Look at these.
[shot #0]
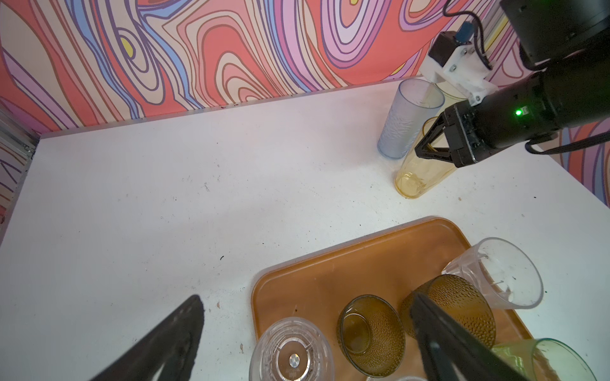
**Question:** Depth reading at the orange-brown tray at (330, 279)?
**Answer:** That's 34.0 cm.

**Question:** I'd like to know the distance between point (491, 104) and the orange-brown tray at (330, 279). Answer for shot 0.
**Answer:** Estimated: 29.4 cm.

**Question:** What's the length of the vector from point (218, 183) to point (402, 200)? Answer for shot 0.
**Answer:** Estimated: 36.9 cm.

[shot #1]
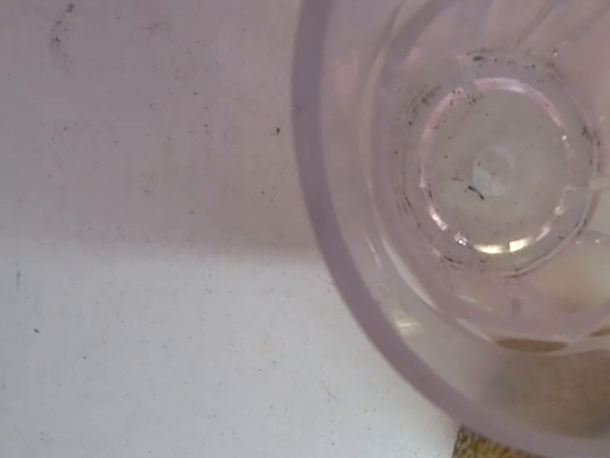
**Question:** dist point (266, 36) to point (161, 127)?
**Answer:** roughly 3.6 cm

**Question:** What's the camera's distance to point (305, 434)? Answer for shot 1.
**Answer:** Its depth is about 15.9 cm.

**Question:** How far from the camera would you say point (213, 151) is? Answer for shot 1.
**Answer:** Its depth is about 15.8 cm.

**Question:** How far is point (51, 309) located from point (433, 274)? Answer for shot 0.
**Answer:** It comes to 57.0 cm.

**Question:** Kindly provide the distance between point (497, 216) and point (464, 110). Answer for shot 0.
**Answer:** It's about 31.5 cm.

